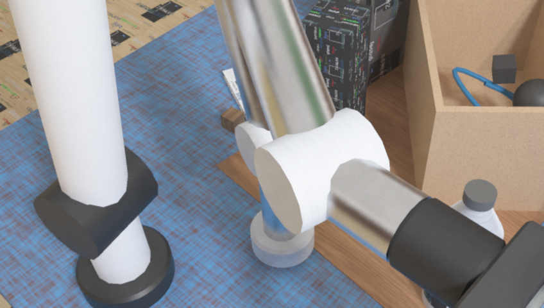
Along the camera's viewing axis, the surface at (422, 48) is 787 mm out.
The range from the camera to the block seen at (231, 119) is 907 mm.
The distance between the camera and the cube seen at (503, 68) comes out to 775 mm.
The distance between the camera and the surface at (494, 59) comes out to 788 mm.
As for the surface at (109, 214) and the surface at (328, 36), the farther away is the surface at (328, 36).
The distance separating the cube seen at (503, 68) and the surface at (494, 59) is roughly 20 mm.
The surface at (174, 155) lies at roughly 896 mm from the camera.
